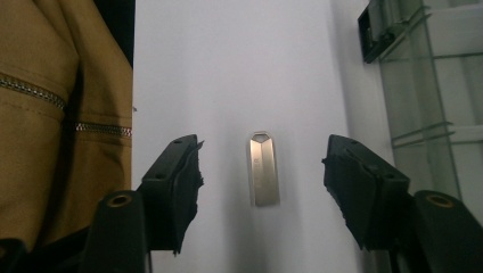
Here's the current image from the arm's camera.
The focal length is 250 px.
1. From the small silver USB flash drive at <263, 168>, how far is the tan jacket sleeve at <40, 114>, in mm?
approximately 131 millimetres
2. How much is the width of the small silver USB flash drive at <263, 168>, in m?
approximately 0.013 metres
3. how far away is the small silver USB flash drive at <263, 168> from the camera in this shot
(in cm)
approximately 13.0 centimetres
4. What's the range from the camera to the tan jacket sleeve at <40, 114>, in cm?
approximately 14.1 centimetres
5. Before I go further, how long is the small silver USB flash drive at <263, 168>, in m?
approximately 0.038 metres
